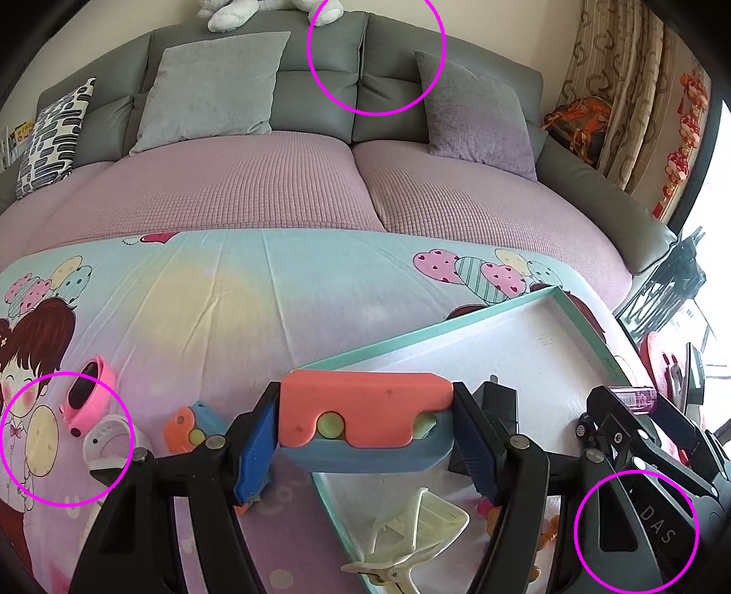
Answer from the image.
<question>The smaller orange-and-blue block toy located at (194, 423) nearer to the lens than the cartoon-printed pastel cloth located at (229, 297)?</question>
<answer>Yes.</answer>
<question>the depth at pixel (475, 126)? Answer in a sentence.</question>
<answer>Pixel (475, 126) appears at a camera distance of 60.7 cm.</answer>
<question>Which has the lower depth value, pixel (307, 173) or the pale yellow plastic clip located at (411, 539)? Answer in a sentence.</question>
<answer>Of pixel (307, 173) and the pale yellow plastic clip located at (411, 539), the shallower in depth is the pale yellow plastic clip located at (411, 539).</answer>
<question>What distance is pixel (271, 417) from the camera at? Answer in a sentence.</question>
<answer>Looking through the camera, pixel (271, 417) is about 9.2 cm away.</answer>
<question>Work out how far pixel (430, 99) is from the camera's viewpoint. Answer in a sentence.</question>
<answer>From where the picture was taken, pixel (430, 99) is about 60.1 cm away.</answer>
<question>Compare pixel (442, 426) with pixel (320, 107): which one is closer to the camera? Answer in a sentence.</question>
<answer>In this photo, of pixel (442, 426) and pixel (320, 107), the one closer to the camera is pixel (442, 426).</answer>
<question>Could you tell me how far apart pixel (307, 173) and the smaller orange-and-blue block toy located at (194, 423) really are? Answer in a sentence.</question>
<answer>The actual distance between pixel (307, 173) and the smaller orange-and-blue block toy located at (194, 423) is close to 42.3 cm.</answer>
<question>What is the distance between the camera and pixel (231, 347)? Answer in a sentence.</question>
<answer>The photo places pixel (231, 347) at a depth of 19.1 cm.</answer>
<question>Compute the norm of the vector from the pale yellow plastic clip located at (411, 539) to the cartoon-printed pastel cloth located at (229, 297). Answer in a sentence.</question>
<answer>The 3D distance between the pale yellow plastic clip located at (411, 539) and the cartoon-printed pastel cloth located at (229, 297) comes to 21.6 cm.</answer>
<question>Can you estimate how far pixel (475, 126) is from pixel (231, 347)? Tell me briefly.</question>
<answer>Straight-line distance, pixel (231, 347) to pixel (475, 126): 79.9 cm.</answer>
